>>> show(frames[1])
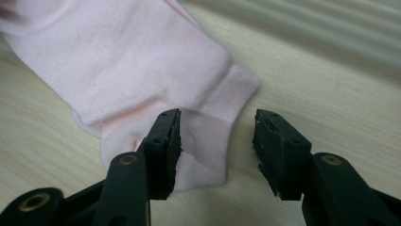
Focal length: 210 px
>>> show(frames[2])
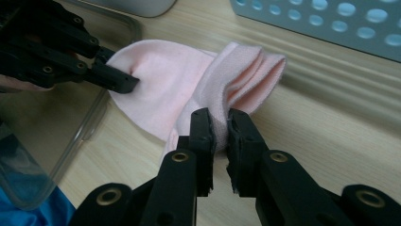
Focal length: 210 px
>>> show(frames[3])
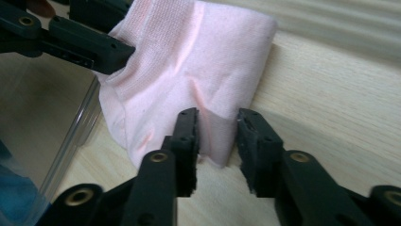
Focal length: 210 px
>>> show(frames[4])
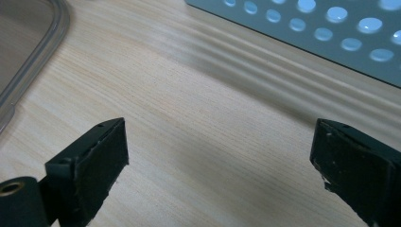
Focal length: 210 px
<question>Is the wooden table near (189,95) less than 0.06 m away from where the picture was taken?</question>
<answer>no</answer>
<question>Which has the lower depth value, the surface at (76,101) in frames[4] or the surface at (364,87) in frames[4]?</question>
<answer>surface at (364,87) in frames[4]</answer>
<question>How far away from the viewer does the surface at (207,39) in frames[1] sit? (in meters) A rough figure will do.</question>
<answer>0.12</answer>
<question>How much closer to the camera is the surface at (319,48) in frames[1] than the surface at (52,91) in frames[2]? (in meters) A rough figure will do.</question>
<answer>0.14</answer>
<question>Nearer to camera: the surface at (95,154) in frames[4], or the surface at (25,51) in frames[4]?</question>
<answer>surface at (95,154) in frames[4]</answer>
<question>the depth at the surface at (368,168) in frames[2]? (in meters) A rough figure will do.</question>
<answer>0.13</answer>
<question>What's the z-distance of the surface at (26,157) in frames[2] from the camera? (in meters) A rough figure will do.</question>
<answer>0.24</answer>
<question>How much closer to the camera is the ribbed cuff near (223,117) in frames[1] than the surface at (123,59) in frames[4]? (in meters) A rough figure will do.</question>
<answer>0.04</answer>
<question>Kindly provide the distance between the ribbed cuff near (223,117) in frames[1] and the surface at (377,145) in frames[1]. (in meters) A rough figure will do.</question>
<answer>0.08</answer>
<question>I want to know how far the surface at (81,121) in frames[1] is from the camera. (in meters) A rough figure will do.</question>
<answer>0.13</answer>
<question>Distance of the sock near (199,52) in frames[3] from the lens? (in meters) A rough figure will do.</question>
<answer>0.10</answer>
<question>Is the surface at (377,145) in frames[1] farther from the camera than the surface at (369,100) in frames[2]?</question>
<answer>no</answer>
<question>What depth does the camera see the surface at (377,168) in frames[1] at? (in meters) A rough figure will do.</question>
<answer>0.11</answer>
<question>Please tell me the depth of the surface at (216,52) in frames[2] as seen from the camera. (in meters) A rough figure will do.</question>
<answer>0.19</answer>
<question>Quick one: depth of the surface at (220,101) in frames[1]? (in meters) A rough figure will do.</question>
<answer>0.12</answer>
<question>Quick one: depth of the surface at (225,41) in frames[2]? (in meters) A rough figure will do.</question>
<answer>0.19</answer>
